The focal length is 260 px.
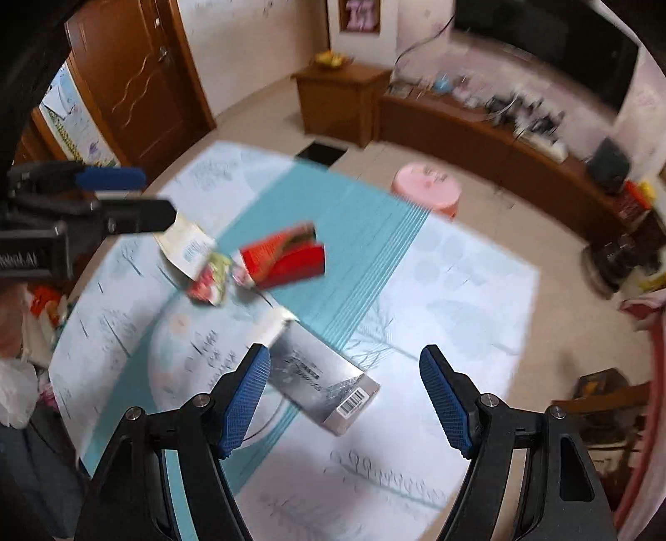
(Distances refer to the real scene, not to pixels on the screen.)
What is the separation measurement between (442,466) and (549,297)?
1.30m

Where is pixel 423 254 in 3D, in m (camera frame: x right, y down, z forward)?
(0.105, -0.041, 0.332)

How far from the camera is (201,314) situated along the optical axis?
0.30 metres

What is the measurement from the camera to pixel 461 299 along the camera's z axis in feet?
0.99

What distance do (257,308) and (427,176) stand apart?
0.90 metres

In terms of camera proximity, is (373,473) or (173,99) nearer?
(373,473)

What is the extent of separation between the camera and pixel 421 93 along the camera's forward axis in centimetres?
126.0

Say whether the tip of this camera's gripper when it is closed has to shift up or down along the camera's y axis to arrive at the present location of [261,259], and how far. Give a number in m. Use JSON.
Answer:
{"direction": "up", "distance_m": 0.065}

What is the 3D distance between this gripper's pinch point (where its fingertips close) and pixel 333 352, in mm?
156

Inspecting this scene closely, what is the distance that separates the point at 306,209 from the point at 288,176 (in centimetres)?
9.3

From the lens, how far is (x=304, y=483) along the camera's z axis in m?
0.21

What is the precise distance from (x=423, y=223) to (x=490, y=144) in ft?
4.30

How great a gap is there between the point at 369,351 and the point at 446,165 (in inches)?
62.53

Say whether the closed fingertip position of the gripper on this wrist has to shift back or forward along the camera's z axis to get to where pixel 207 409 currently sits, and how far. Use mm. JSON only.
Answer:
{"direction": "back", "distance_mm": 60}

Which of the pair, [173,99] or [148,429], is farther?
[173,99]

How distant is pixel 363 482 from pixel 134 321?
0.39 metres

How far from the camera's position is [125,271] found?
34.3 centimetres

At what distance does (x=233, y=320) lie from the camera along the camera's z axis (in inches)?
11.71

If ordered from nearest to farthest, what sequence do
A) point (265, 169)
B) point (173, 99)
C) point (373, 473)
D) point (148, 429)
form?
point (148, 429)
point (373, 473)
point (265, 169)
point (173, 99)

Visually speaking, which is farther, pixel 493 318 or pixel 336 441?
pixel 493 318

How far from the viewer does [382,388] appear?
0.854 feet

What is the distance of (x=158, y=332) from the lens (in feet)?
0.96

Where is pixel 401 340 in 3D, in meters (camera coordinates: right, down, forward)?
(0.064, 0.063, 0.283)

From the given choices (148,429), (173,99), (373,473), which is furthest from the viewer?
(173,99)

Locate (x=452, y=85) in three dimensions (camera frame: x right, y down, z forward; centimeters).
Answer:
(75.2, -139.6, 125.7)

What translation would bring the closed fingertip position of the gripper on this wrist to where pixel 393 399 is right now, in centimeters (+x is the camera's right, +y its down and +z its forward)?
(5.2, 8.7, 12.5)

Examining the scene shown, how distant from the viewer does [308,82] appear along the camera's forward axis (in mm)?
1275
